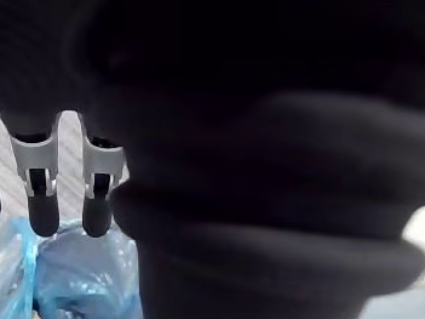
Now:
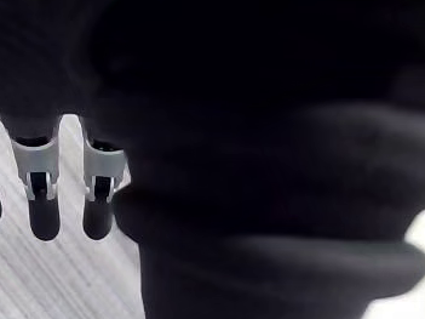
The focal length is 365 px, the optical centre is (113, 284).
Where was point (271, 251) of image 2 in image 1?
on the gripper
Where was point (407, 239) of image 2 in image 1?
on the gripper
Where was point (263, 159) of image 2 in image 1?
on the gripper
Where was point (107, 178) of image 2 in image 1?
on the gripper
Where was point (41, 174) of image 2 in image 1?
on the gripper
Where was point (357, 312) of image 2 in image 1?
on the gripper
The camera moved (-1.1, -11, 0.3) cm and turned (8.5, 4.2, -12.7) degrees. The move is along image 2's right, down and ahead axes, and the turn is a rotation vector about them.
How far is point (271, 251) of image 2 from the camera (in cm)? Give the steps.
In image 1: it moves with the camera, so can't triangulate
Depth by eye ~ 5.4 cm
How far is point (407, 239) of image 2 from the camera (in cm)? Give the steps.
In image 1: it moves with the camera, so can't triangulate
Depth by eye ~ 5.6 cm
